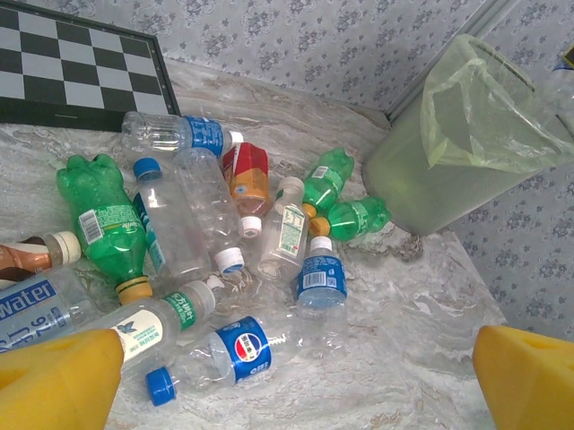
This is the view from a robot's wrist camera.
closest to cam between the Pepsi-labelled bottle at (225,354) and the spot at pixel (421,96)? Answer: The Pepsi-labelled bottle at (225,354) is nearer.
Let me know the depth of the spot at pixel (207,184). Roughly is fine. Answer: It's 425mm away.
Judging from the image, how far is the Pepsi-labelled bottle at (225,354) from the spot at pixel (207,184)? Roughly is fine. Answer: Straight line: 197mm.
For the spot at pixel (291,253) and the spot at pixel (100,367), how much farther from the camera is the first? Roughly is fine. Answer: 345mm farther.
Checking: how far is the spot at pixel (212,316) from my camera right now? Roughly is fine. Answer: Its depth is about 399mm.
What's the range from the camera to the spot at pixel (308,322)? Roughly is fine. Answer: Approximately 458mm.
